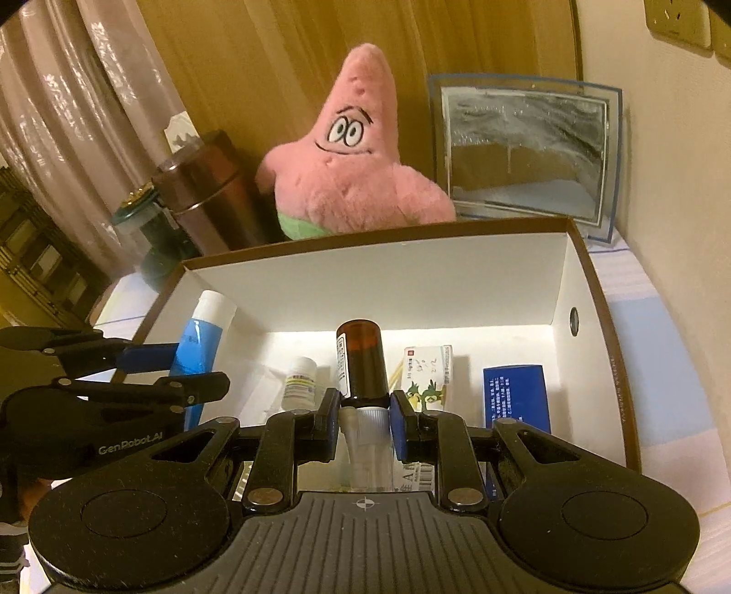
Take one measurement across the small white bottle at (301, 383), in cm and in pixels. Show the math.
True size ~ 2.7 cm
Opposite edges: (284, 383), (316, 384)
Size in the image = sqrt((316 - 284)**2 + (384 - 383)**2) = 32 px
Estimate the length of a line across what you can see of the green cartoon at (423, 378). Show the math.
True size ~ 3.9 cm
Opposite edges: (401, 378), (452, 378)
Size in the image = 452 - 401 = 51 px
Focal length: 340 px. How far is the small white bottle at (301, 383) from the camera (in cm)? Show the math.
Depth = focal length * true size / size in the image = 340 * 2.7 / 32 = 28.7 cm
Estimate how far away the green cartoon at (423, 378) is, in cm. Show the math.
Depth = focal length * true size / size in the image = 340 * 3.9 / 51 = 26.0 cm
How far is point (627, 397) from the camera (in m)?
0.118
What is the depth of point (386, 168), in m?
0.321
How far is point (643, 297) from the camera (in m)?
0.264
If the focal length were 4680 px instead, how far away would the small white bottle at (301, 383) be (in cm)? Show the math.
Depth = focal length * true size / size in the image = 4680 * 2.7 / 32 = 394.9 cm
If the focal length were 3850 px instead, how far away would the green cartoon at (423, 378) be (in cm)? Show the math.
Depth = focal length * true size / size in the image = 3850 * 3.9 / 51 = 294.4 cm
